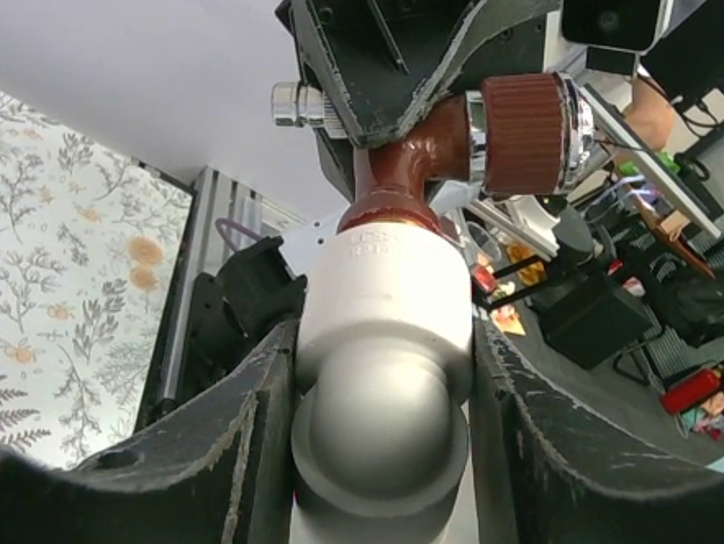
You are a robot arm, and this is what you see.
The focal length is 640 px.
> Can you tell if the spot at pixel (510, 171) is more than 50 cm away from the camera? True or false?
False.
